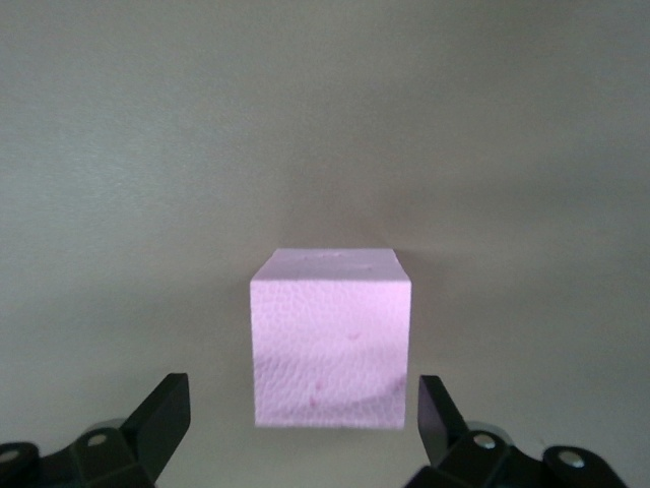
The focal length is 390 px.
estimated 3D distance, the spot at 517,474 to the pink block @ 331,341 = 67 mm
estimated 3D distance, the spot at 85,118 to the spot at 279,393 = 169 mm
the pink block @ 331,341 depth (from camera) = 140 mm
